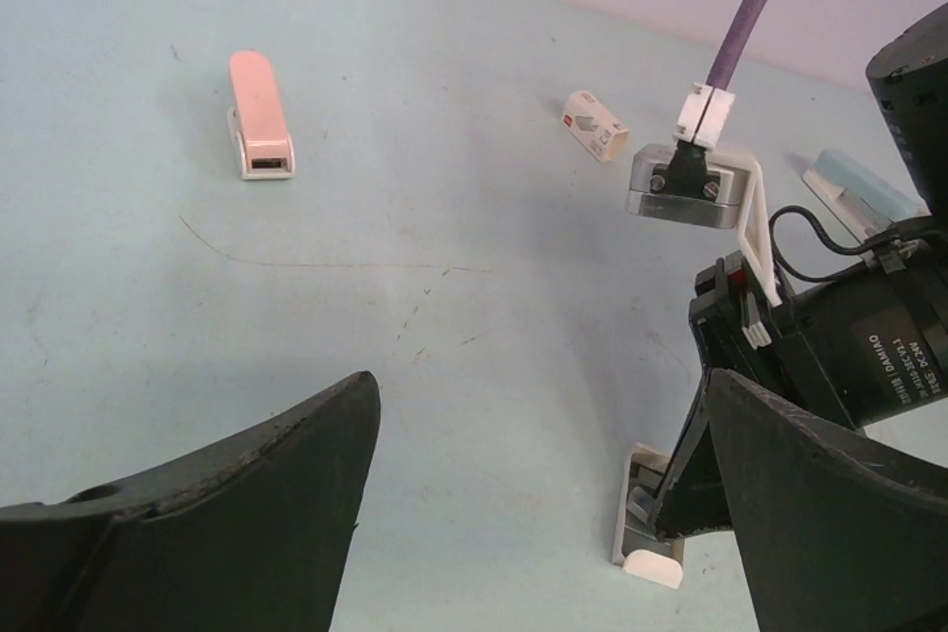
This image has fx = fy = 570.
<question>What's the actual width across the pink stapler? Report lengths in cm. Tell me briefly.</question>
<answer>Edge to edge, the pink stapler spans 3.0 centimeters.</answer>
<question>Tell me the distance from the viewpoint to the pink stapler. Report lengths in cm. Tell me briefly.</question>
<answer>The estimated depth of the pink stapler from the camera is 30.3 centimeters.</answer>
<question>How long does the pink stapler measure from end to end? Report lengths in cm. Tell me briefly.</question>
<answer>Lengthwise, the pink stapler comes in at around 6.8 centimeters.</answer>
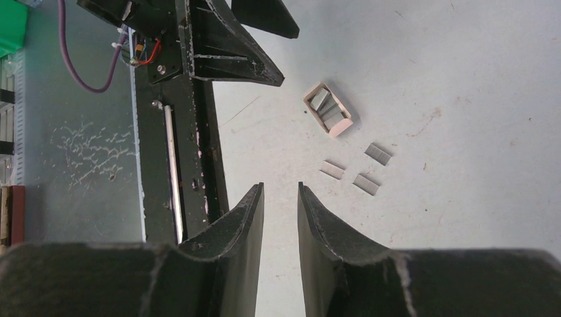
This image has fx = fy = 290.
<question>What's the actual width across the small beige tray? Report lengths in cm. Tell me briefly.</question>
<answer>Edge to edge, the small beige tray spans 3.4 centimeters.</answer>
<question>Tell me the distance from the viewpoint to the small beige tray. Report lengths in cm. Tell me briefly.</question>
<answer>The estimated depth of the small beige tray from the camera is 31.7 centimeters.</answer>
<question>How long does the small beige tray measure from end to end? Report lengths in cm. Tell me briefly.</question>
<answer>Lengthwise, the small beige tray comes in at around 6.3 centimeters.</answer>
